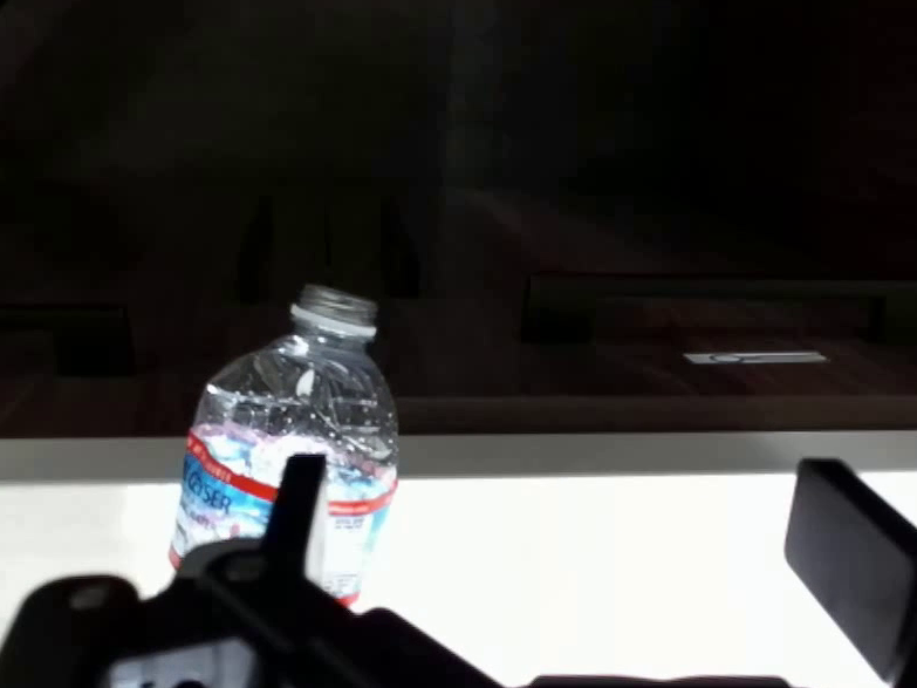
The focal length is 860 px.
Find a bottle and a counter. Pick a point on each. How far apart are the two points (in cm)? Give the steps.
Bottle: pixel (296, 409), depth: about 27.0 cm
Counter: pixel (566, 499), depth: about 33.6 cm
Difference across the image: about 10.4 cm
Depth difference = 33.6 - 27.0 = 6.6 cm
Straight-line distance = sqrt(difference across the image^2 + depth difference^2) = sqrt(10.4^2 + 6.6^2) = 12.3 cm
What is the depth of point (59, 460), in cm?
32.6
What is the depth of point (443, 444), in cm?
34.5
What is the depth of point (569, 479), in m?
0.33
